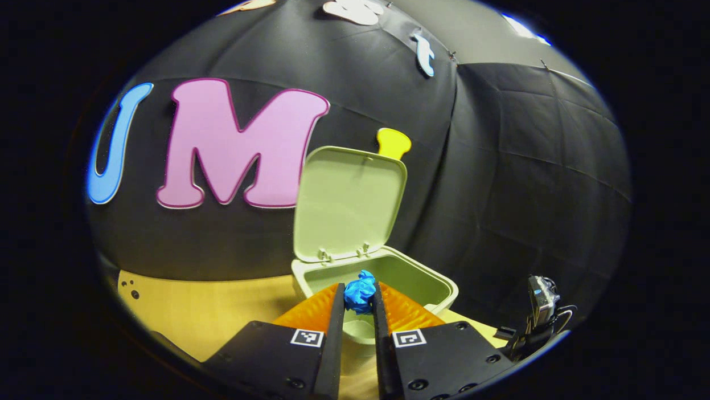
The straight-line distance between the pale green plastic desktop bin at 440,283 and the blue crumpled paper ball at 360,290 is 0.200 meters.
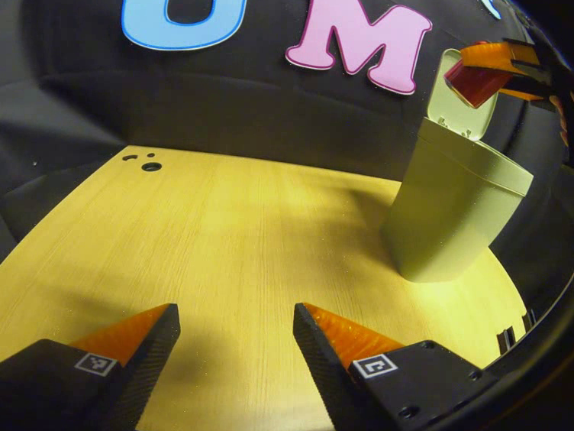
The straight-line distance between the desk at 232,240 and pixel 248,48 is 0.484 meters.
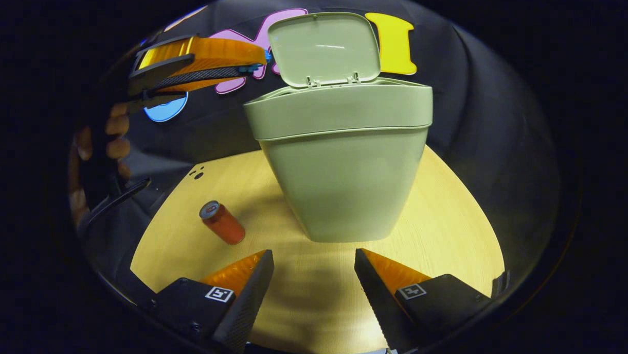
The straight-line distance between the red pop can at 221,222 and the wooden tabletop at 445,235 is 0.448 meters.
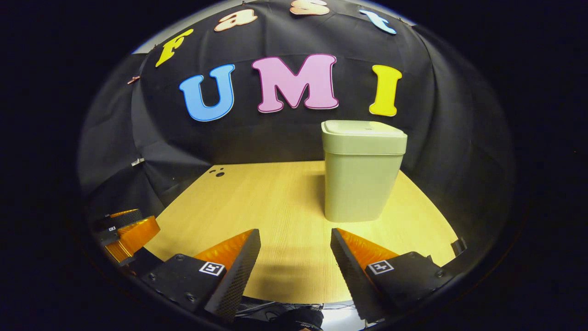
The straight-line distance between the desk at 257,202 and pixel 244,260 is 0.449 meters.
